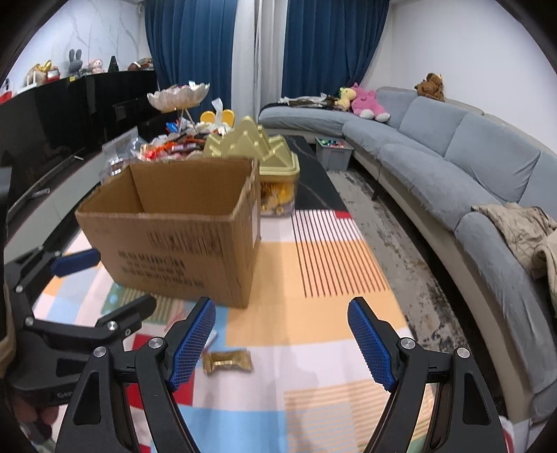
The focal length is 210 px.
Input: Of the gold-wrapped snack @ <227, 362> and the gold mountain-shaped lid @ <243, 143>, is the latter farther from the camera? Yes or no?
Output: yes
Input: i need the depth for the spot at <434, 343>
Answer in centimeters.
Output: 58.0 cm
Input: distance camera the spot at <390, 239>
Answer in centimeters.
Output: 102.1 cm
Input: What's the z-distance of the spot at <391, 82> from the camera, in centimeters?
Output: 187.8 cm
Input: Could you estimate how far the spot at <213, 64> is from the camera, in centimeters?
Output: 174.2 cm
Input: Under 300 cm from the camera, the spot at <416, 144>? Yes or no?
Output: yes
